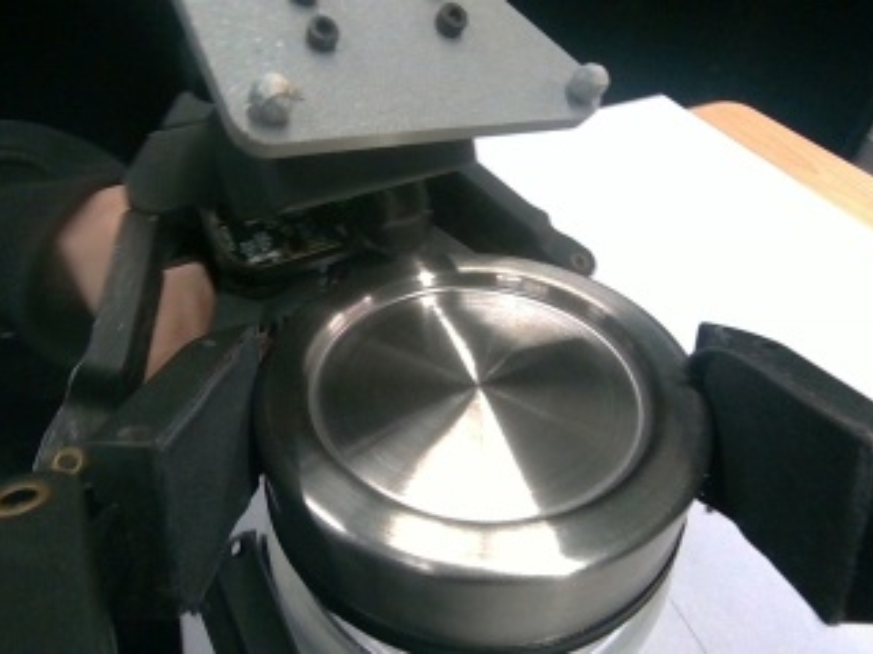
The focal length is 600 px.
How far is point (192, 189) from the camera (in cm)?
12.1
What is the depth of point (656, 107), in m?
0.57
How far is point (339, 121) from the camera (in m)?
0.08
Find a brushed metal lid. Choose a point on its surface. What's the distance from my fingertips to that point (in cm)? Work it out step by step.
Where the fingertips would meet: at (468, 361), depth ≈ 11.2 cm
Brushed metal lid: at (481, 412), depth ≈ 8.2 cm
Ahead = object depth − fingertip depth = 8.2 − 11.2 = -3.0 cm
Right of the fingertips ≈ -0.1 cm
Down from the fingertips ≈ 0.5 cm
Straight-line distance = √(ahead² + right² + down²) = √((-3.0)² + (-0.1)² + 0.5²) = 3.0 cm
